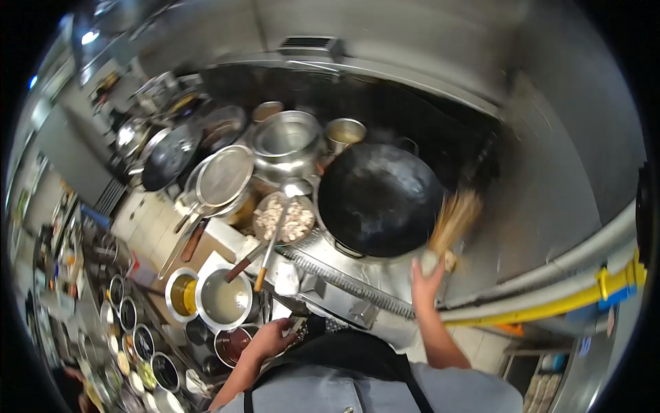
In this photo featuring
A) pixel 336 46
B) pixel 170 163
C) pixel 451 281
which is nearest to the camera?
pixel 451 281

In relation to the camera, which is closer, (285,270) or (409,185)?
(285,270)

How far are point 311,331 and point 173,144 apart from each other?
1.428 m

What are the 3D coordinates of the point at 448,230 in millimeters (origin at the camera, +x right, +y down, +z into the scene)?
(297, 41, 473)

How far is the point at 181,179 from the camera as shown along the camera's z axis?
31.33 inches

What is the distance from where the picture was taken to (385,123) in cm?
82.4

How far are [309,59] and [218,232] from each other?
81.8cm

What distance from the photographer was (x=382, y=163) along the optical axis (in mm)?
805

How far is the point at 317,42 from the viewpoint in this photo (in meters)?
0.672

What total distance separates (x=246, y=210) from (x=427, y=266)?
63.1cm

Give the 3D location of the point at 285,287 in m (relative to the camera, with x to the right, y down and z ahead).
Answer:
(-0.140, 0.224, 0.619)

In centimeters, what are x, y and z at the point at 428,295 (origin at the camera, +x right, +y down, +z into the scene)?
(22.0, 18.2, 41.5)

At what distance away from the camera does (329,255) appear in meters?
0.777

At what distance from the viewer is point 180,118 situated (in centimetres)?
112.3

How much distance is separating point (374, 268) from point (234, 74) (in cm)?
134.9

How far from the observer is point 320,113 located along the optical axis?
0.930m

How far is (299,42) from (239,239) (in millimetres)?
884

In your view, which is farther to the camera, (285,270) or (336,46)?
(336,46)

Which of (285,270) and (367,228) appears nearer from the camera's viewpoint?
(285,270)

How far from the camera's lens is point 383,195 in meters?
0.772

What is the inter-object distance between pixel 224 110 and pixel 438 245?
1.318 m

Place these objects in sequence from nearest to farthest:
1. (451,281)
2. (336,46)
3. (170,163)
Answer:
(451,281), (336,46), (170,163)

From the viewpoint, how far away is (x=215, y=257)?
0.936 m
